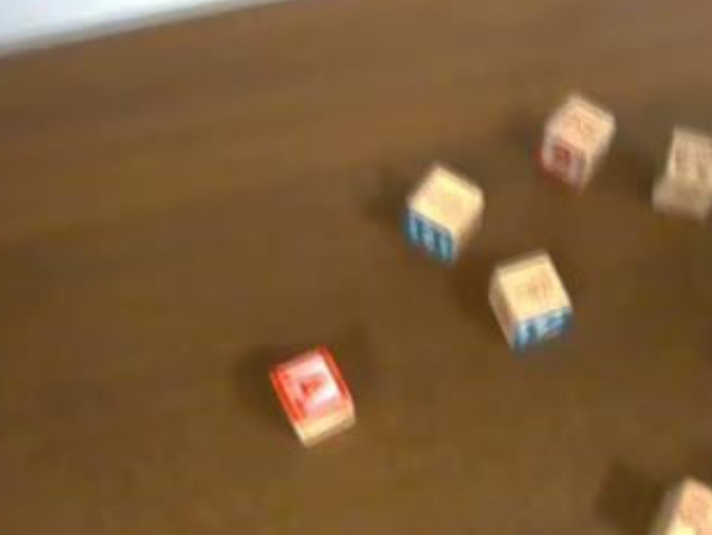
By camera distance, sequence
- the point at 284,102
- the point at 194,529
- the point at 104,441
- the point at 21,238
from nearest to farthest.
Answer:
the point at 194,529, the point at 104,441, the point at 21,238, the point at 284,102

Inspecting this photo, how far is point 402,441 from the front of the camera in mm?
370

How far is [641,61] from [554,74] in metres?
0.06

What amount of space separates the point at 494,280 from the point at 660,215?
0.12m

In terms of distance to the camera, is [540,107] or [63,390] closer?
[63,390]

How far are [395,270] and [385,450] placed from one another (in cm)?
10.1

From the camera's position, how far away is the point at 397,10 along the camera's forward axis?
51.0 cm

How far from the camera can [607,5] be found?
19.80 inches

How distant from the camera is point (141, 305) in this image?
1.360 ft

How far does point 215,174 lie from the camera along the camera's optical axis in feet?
1.49

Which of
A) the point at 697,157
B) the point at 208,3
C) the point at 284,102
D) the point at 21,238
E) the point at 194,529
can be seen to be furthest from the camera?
the point at 208,3

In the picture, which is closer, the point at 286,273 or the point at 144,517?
the point at 144,517

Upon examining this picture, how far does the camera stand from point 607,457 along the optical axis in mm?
361

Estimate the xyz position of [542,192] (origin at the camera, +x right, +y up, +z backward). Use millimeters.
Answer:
(109, 43, -436)

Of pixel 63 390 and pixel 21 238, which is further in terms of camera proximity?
pixel 21 238

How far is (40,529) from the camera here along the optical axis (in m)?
0.36

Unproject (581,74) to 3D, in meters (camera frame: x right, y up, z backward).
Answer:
(0.143, 0.121, -0.476)

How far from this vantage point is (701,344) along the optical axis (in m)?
0.39

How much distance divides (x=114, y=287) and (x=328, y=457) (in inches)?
6.14

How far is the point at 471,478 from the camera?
36.0 cm

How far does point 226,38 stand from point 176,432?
0.27m

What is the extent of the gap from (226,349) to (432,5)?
0.27 meters

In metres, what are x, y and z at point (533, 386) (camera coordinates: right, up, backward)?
(0.092, -0.062, -0.380)
